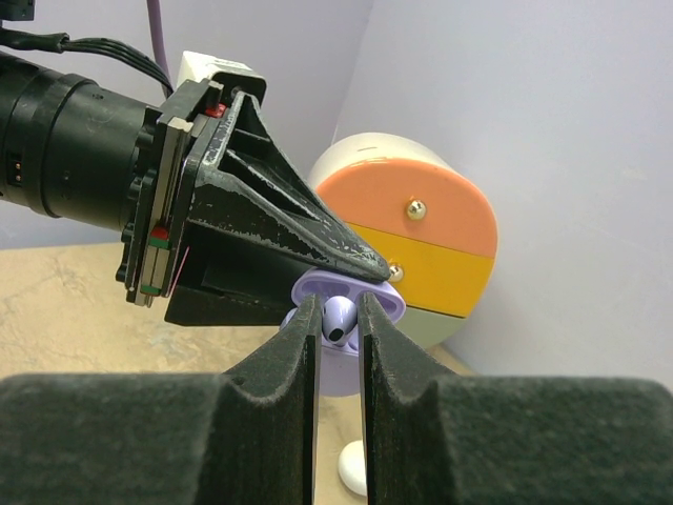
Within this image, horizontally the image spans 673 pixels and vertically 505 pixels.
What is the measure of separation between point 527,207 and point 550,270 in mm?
84

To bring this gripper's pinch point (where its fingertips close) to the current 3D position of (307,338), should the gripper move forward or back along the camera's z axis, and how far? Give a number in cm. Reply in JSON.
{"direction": "back", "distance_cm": 4.9}

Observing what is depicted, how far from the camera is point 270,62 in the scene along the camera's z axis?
25.53 inches

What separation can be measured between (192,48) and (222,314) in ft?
1.755

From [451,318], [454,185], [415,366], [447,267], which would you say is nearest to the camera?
[415,366]

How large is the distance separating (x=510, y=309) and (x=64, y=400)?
22.76 inches

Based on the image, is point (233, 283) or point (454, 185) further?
point (454, 185)

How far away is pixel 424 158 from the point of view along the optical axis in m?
0.442

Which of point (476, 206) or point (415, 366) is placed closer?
point (415, 366)

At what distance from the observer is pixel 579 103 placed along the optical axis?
0.468 m

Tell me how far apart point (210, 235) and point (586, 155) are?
458 millimetres

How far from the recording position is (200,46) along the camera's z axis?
57.6 cm

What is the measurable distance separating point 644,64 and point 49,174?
52.4cm

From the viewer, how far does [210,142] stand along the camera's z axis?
5.88 inches

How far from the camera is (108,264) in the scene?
1.798 ft

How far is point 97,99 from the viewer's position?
0.157m

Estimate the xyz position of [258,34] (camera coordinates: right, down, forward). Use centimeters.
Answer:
(-12.8, -33.6, 61.4)

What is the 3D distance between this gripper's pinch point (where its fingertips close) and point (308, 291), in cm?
1.8

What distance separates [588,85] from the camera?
0.459 metres

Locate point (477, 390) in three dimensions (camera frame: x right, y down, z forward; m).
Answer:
(0.011, 0.011, 0.034)

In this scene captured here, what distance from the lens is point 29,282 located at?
47.8 cm

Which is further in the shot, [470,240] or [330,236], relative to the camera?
[470,240]

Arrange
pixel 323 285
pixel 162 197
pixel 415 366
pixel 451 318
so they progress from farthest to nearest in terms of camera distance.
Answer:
pixel 451 318, pixel 323 285, pixel 162 197, pixel 415 366

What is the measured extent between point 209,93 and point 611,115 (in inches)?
17.40

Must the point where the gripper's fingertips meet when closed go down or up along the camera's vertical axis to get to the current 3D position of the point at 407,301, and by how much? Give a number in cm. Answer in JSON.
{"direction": "down", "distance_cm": 3.4}

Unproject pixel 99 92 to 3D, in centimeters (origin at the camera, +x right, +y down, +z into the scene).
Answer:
(-9.7, -6.6, 16.1)

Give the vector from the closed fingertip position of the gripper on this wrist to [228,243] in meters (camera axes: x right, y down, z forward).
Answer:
(-0.046, -0.022, 0.021)
